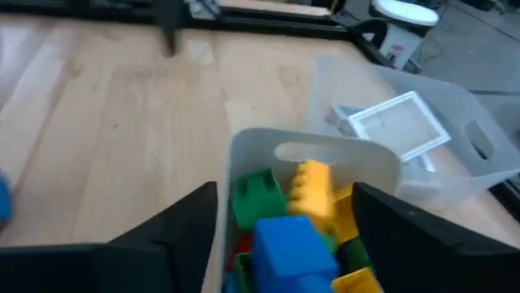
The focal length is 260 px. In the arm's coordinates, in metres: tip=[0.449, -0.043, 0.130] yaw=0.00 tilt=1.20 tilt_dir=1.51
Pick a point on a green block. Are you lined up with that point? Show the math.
Green block: pixel (257, 198)
Where the gripper would land, going straight down: (271, 236)
Error right in the image ~ -0.006 m
Error up in the image ~ 0.037 m
Image right, in the arm's axes = (cos(yaw), sin(yaw)) = (cos(0.00), sin(0.00)) = (1.000, 0.000)
Image up, in the arm's axes = (-sin(yaw), cos(yaw)) = (0.000, 1.000)
Move = error right * image right + error up * image up = -0.006 * (1.000, 0.000) + 0.037 * (0.000, 1.000) = (-0.006, 0.037) m
Goal = tip + move = (0.449, -0.043) + (-0.006, 0.037) = (0.443, -0.006) m
Length of the move = sqrt((-0.006)**2 + 0.037**2) = 0.037 m
Lined up (within 0.02 m)? 0.037 >= 0.02, so no
